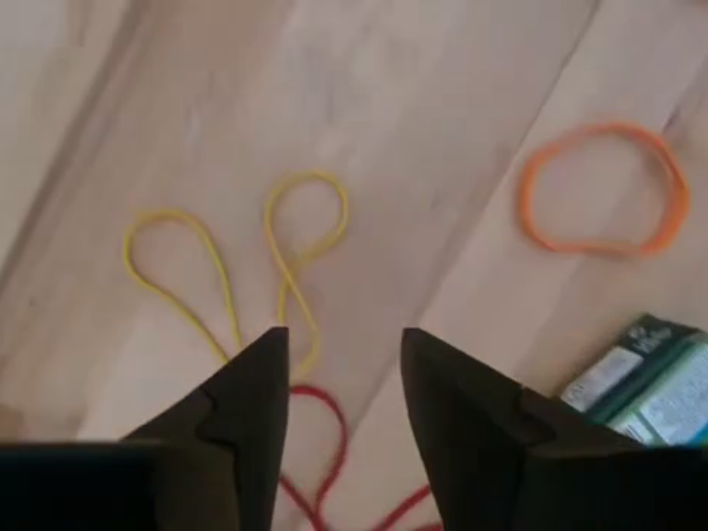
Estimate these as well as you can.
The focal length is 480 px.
[request] how far till the fingertips are even with the green-white box at pixel 655,387
(in metres) Digits only.
[reply] 0.044
[request] Please say whether the green-white box at pixel 655,387 lies to the right of the robot's hand. Reply YES or NO.
[reply] YES.
